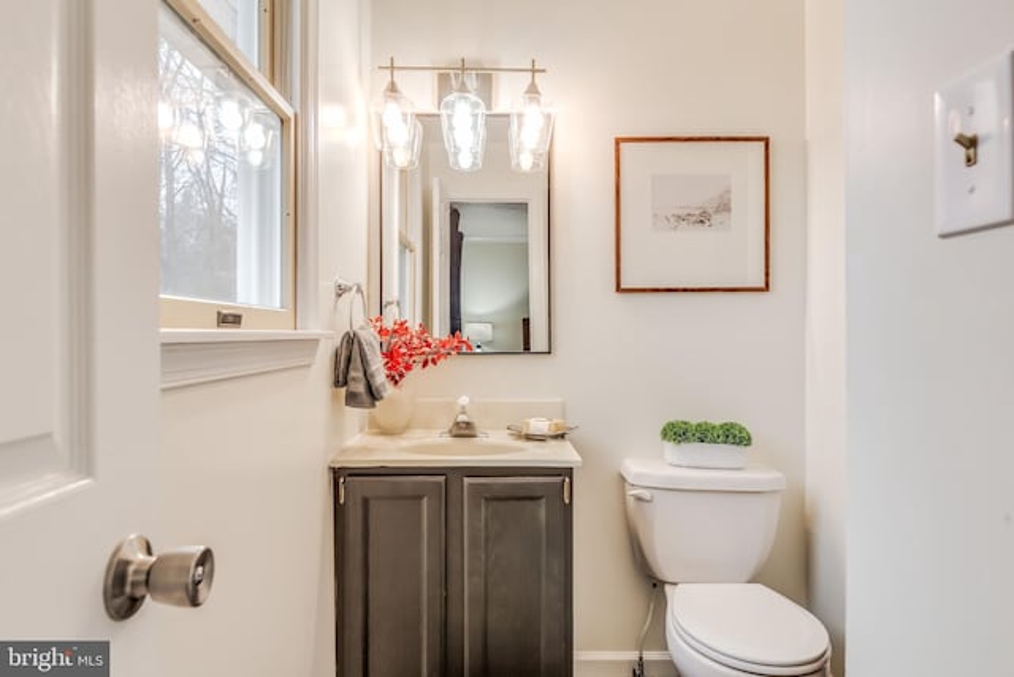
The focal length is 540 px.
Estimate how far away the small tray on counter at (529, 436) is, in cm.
182.8
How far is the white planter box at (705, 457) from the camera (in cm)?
176.1
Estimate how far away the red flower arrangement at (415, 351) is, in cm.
177.3
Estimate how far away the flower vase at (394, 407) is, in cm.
182.3
